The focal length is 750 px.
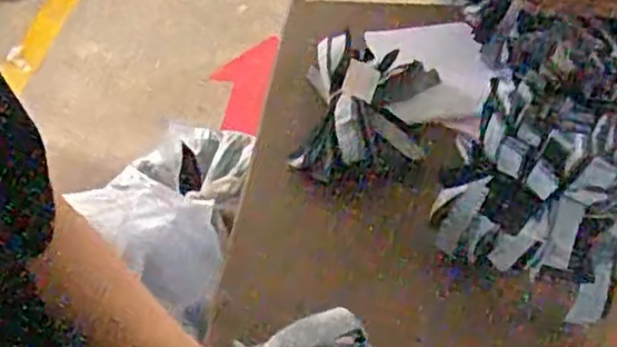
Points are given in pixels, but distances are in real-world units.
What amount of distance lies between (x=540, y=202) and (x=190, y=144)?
0.832 m

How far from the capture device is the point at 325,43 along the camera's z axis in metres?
0.898

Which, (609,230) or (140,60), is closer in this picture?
(609,230)

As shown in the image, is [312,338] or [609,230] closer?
[312,338]

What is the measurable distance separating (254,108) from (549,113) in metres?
1.791

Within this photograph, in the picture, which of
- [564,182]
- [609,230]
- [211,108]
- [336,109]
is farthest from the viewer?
[211,108]

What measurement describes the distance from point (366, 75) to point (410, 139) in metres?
0.094

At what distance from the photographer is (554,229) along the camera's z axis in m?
0.613

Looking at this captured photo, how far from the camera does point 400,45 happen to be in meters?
0.931

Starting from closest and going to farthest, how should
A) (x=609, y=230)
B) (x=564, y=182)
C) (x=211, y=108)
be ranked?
(x=564, y=182) < (x=609, y=230) < (x=211, y=108)

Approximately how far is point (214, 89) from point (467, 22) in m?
1.503

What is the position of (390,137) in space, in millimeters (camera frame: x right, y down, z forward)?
(90, -40, 823)

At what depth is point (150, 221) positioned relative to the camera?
2.410 feet

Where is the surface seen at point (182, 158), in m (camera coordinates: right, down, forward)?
(-0.224, -0.027, 1.324)

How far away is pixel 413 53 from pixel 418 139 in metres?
0.142

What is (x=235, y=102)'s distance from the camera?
2300 millimetres

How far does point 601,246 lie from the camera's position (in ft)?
2.252

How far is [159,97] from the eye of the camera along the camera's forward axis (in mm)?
2326

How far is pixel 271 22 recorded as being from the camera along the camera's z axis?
2.255m

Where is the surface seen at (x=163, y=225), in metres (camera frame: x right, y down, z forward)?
(-0.145, 0.052, 0.742)

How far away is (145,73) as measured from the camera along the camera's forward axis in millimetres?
2347

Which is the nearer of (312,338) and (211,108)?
(312,338)

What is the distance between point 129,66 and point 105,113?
17.2 centimetres
